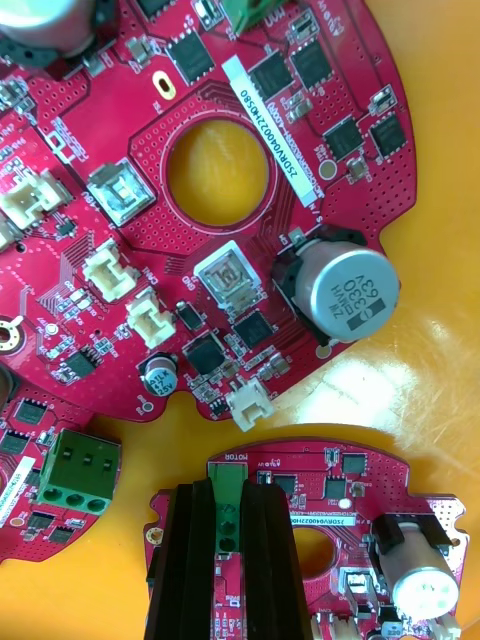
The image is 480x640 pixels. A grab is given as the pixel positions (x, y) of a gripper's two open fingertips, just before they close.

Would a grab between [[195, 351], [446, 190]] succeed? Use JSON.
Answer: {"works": true}

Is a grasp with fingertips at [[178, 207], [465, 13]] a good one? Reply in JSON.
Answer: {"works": false, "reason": "misses"}

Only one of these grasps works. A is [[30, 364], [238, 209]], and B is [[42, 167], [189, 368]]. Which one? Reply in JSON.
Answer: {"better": "A", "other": "blocked"}

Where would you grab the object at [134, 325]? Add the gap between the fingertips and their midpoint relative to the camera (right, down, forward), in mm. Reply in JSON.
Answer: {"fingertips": [[68, 335], [197, 240]], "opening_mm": 30, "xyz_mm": [-18, -4, 72]}

